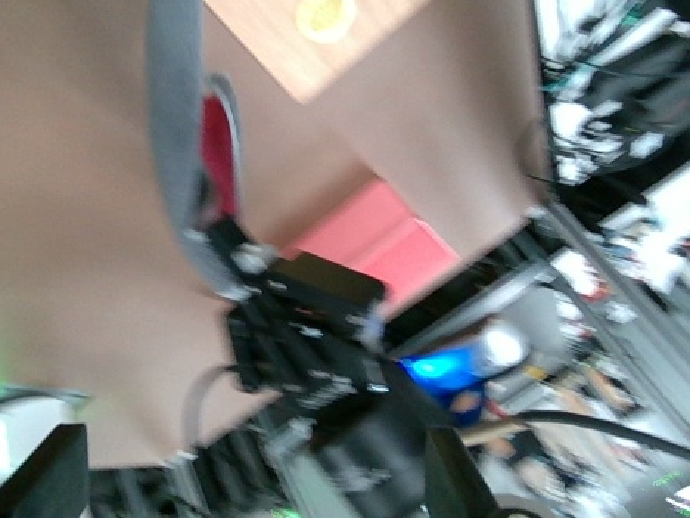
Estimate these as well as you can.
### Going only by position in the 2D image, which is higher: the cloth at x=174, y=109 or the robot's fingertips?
The cloth at x=174, y=109.

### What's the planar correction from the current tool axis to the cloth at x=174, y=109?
5.8 cm to the left and 11.0 cm up.

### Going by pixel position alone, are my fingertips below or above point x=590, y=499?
Above.

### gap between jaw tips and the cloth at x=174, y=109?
Approximately 21.0 cm.

